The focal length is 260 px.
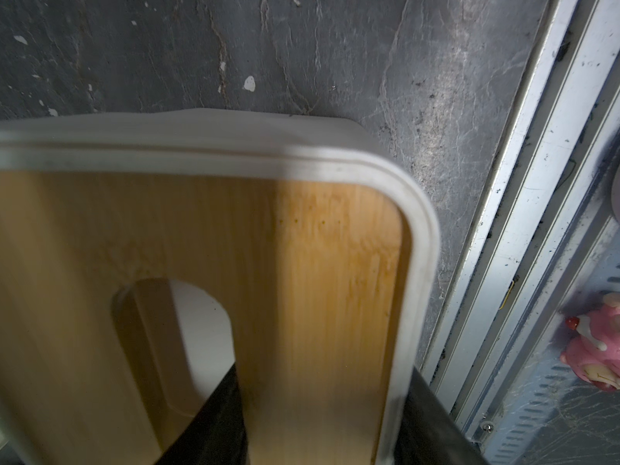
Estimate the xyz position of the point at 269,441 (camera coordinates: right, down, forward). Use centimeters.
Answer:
(-1.3, 6.1, 8.5)

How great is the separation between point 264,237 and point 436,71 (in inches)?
5.47

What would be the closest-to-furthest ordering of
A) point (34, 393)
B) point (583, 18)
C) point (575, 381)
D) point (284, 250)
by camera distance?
1. point (284, 250)
2. point (34, 393)
3. point (583, 18)
4. point (575, 381)

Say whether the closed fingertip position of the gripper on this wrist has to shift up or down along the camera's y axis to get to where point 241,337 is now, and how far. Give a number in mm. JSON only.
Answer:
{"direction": "up", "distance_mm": 20}

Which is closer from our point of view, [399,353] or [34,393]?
[399,353]

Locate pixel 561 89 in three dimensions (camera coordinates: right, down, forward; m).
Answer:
(0.138, -0.073, 0.133)

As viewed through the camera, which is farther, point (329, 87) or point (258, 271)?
point (329, 87)

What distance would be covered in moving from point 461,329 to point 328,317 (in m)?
0.197

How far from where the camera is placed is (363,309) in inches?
2.55

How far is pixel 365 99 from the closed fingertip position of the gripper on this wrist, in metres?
0.132

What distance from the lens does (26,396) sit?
0.300ft

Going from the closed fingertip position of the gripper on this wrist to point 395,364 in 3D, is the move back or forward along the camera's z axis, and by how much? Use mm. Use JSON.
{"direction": "back", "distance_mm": 29}

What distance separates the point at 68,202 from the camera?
0.202 feet

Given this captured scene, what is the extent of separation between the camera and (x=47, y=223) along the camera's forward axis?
0.212ft

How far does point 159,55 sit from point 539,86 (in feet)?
0.702

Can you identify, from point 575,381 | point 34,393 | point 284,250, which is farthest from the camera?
point 575,381

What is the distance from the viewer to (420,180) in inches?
6.41

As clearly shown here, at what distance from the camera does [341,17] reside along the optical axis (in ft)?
0.432

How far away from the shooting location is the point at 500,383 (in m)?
0.231

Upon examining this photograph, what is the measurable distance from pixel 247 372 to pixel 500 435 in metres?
0.322

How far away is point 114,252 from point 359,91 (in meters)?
0.136

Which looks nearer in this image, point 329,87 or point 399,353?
point 399,353

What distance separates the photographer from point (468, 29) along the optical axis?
127 mm

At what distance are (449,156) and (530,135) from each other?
4.5 cm

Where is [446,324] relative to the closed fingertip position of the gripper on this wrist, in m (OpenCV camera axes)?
(0.108, 0.024, 0.114)

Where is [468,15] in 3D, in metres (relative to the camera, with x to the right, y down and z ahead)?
(0.081, -0.104, 0.125)

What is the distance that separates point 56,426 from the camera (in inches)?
3.83
